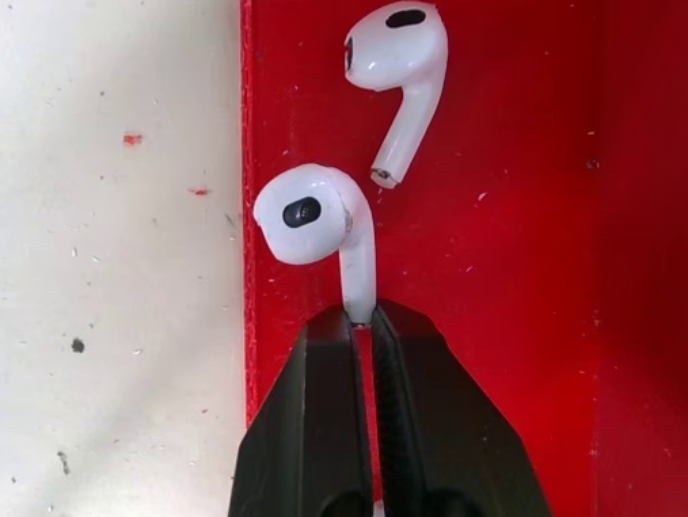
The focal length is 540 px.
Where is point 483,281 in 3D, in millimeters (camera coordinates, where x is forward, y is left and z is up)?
(117, -30, -5)

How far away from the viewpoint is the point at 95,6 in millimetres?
108

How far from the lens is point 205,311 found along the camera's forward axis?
11.4cm

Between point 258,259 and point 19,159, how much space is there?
0.054 m

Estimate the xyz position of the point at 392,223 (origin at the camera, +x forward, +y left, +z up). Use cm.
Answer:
(11.2, -1.0, 0.7)

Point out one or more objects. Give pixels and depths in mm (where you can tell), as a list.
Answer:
- red tray (555, 155)
- earbud (319, 230): 93 mm

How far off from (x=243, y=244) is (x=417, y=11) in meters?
0.056

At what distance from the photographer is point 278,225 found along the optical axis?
0.309ft

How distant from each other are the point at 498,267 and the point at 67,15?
10.4 cm

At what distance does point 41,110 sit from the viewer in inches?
4.27

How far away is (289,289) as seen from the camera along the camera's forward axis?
0.363 feet

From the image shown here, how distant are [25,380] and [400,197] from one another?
3.50 inches

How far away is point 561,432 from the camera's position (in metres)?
0.123

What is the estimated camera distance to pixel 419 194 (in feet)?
0.368

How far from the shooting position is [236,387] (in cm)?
11.6
